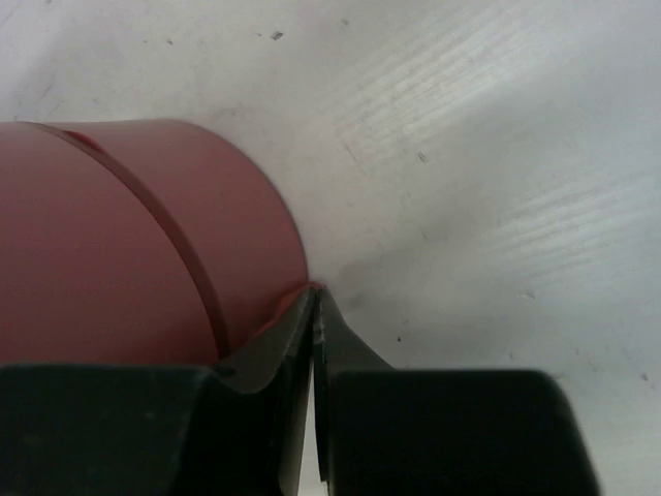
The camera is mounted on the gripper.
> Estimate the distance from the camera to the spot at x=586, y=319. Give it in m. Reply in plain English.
The z-distance from the camera to the spot at x=586, y=319 is 0.151 meters.
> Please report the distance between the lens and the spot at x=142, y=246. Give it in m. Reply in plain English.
The camera sees the spot at x=142, y=246 at a depth of 0.113 meters.
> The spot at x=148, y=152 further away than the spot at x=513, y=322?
no
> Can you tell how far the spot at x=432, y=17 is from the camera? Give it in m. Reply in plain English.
By my estimate, the spot at x=432, y=17 is 0.137 meters from the camera.
